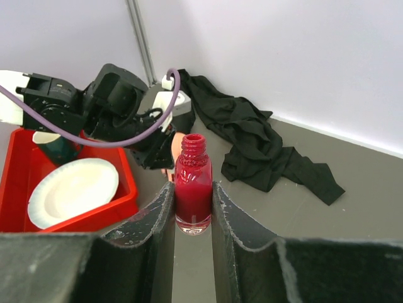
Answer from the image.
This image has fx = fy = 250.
What's the grasp width for the open polish bottle at [193, 171]? Answer: About 0.7 inches
What's the biggest dimension of the open polish bottle at [193, 171]? Answer: About 2.2 inches
